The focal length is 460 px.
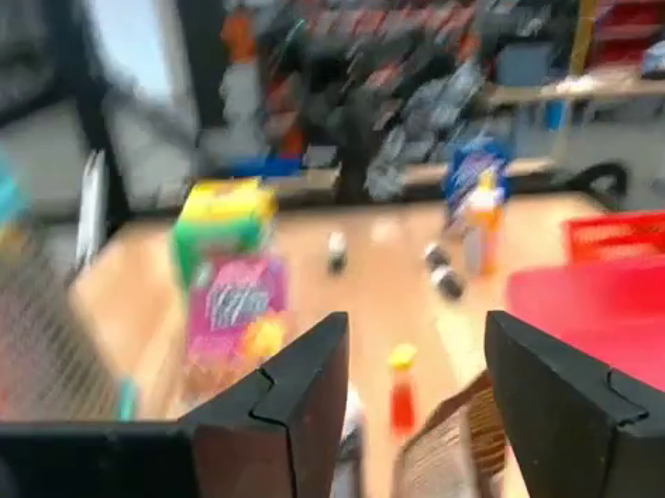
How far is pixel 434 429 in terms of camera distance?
0.672ft

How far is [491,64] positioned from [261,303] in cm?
212.6

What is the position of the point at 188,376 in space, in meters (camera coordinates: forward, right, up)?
(0.334, -0.102, -0.091)

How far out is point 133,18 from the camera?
4.460m

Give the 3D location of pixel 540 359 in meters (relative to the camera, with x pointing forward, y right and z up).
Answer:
(0.075, 0.036, -0.019)

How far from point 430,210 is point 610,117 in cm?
511.6

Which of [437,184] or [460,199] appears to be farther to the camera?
[437,184]

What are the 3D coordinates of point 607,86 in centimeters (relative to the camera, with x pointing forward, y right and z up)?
(207.0, 132.2, 78.2)

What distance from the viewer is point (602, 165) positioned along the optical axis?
69.2 cm

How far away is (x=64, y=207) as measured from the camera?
0.746 meters

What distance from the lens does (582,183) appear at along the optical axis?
701 millimetres

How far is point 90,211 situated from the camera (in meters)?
0.664

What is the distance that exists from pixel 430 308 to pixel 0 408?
0.349 meters

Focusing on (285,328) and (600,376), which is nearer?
(600,376)

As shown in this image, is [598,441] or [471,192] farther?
[471,192]

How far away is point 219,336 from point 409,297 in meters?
0.220

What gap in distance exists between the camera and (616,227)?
0.491 m

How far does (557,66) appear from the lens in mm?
2229

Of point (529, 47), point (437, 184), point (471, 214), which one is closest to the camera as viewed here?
point (471, 214)

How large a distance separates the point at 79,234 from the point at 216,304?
417mm

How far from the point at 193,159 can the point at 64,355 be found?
0.426 m

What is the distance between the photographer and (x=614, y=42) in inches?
160.18

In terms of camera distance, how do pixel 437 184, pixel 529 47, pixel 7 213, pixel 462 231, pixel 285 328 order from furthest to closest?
pixel 529 47, pixel 437 184, pixel 462 231, pixel 285 328, pixel 7 213
